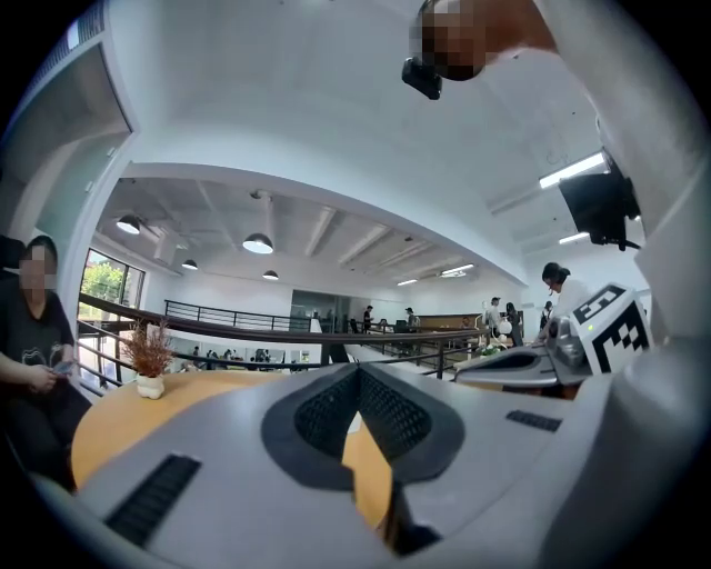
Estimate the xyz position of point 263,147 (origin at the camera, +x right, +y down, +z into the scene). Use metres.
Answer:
(-0.687, -1.044, 0.973)

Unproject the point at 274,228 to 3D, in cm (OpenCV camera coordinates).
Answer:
(-208.2, -146.3, 405.5)

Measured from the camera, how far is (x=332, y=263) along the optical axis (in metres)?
6.21

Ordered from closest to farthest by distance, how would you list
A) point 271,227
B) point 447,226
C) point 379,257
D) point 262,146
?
point 262,146
point 447,226
point 271,227
point 379,257

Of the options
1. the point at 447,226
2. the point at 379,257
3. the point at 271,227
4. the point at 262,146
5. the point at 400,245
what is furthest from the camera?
the point at 379,257

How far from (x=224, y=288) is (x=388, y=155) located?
569.7 centimetres

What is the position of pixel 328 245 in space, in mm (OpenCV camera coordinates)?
(-795, -1201, 5067)

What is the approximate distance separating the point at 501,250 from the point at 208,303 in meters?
7.69

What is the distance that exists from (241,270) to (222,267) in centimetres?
64.3

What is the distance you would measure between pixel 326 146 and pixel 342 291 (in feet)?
17.11

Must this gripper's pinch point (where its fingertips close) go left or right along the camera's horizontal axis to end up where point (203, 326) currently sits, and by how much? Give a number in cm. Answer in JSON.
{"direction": "left", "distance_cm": 85.4}

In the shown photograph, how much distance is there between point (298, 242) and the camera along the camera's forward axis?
4.88 metres

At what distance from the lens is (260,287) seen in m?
5.15

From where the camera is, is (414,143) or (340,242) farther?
(340,242)

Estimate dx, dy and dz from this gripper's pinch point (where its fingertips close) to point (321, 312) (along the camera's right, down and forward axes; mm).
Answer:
(-1175, 1002, 5810)

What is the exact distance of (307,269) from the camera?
5.81 meters

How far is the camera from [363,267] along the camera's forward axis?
20.026ft

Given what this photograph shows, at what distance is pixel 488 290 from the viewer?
4358 mm

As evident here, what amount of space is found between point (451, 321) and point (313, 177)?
5.78 meters

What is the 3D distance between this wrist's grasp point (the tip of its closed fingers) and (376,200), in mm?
1411

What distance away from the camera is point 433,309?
18.531 ft

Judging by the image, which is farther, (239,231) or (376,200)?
(239,231)

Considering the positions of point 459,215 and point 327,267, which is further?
point 327,267

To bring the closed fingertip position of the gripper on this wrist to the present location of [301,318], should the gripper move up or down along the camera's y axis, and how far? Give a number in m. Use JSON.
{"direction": "down", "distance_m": 1.146}

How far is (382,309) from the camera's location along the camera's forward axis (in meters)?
6.30

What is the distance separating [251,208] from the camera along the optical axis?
3.15 metres

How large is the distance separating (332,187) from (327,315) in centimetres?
525.9
